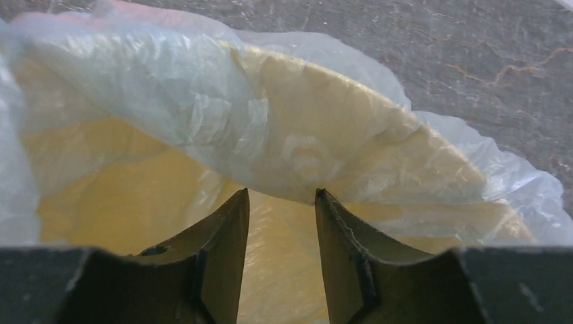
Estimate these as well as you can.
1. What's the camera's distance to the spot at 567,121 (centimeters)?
41.1 centimeters.
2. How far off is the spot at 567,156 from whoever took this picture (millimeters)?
406 millimeters.
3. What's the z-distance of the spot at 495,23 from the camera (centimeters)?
39.9 centimeters.
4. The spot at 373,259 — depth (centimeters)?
6.3 centimeters.
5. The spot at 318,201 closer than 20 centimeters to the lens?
Yes.
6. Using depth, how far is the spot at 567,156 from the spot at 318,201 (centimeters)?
46.9 centimeters.
